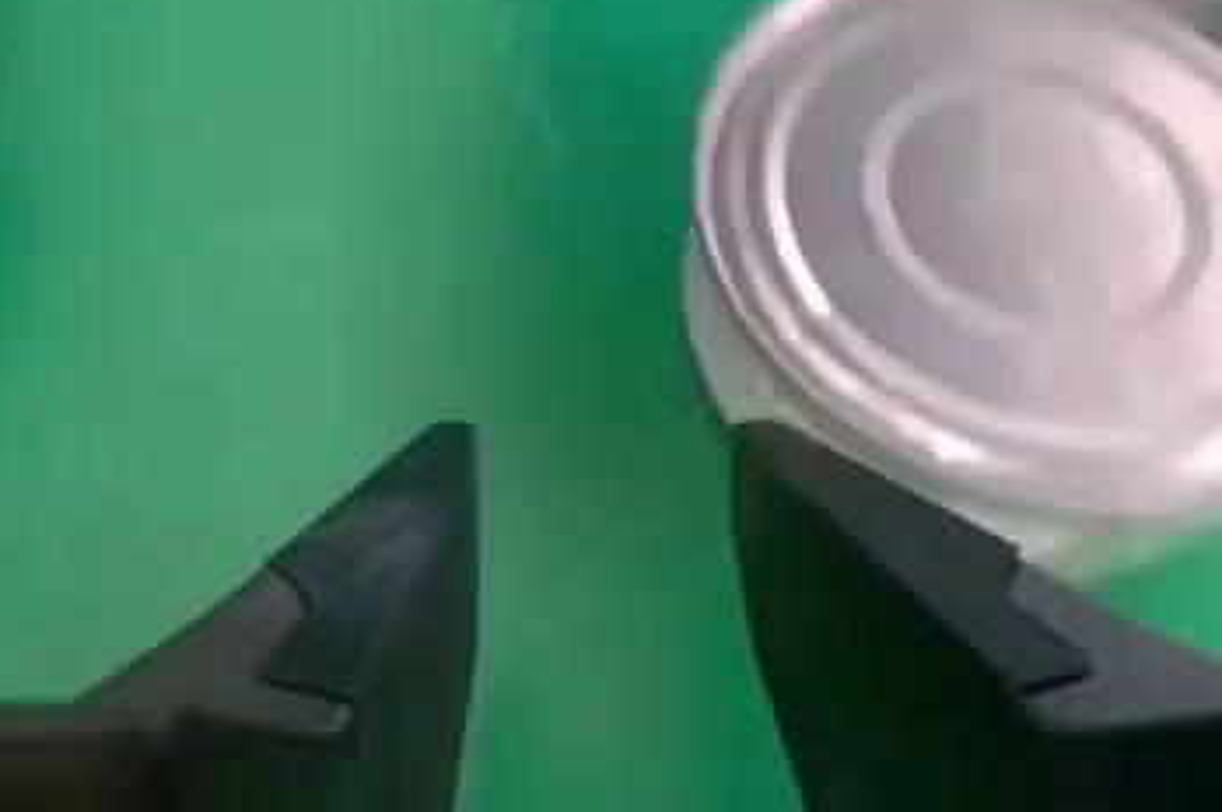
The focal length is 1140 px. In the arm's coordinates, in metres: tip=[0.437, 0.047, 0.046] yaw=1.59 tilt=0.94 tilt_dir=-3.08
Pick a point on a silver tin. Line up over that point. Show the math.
Silver tin: pixel (1055, 239)
Where the gripper would land: (611, 615)
Error right in the image ≈ 0.052 m
Error up in the image ≈ 0.030 m
Image right, in the arm's axes = (cos(yaw), sin(yaw)) = (cos(1.59), sin(1.59)) = (-0.019, 1.000)
Image up, in the arm's axes = (-sin(yaw), cos(yaw)) = (-1.000, -0.019)
Move = error right · image right + error up · image up = 0.052 · (-0.019, 1.000) + 0.030 · (-1.000, -0.019) = (-0.031, 0.051) m
Target = tip + move = (0.437, 0.047) + (-0.031, 0.051) = (0.406, 0.098) m
Distance to move = √((-0.031)² + 0.051²) = 0.060 m
Already lined up (within 0.02 m)? 0.060 ≥ 0.02, so no
